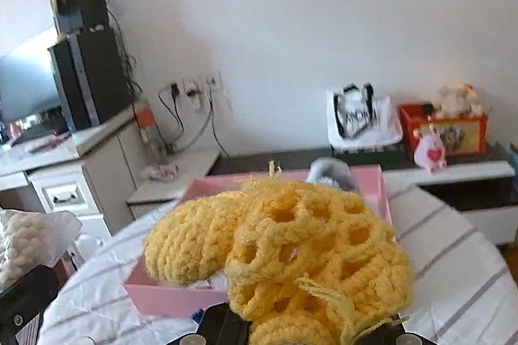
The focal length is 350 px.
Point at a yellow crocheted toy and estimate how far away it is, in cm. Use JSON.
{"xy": [296, 255], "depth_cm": 9.2}
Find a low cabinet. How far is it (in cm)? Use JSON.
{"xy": [459, 170], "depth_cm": 122.1}
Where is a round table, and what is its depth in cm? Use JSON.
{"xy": [442, 295], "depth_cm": 33.3}
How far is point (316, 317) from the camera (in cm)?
8.8
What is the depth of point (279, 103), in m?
1.485
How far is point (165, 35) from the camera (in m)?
1.353
